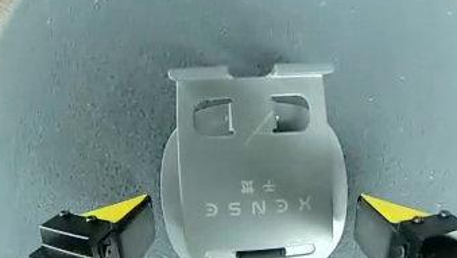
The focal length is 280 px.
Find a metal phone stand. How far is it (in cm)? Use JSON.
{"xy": [252, 200], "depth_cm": 10.3}
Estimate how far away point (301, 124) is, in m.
0.114
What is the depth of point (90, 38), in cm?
13.2
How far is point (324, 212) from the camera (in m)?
0.104
